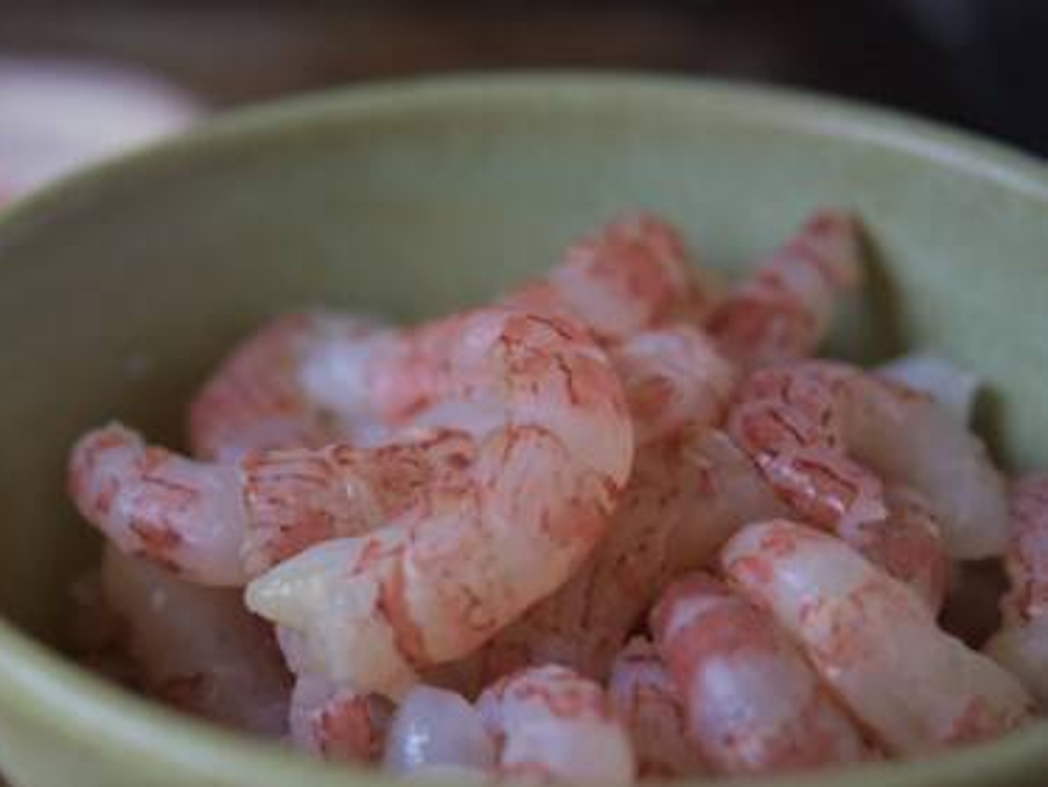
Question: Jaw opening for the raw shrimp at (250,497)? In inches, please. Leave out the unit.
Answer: 0.5

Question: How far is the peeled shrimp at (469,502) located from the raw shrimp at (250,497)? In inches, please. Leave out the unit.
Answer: 1.1

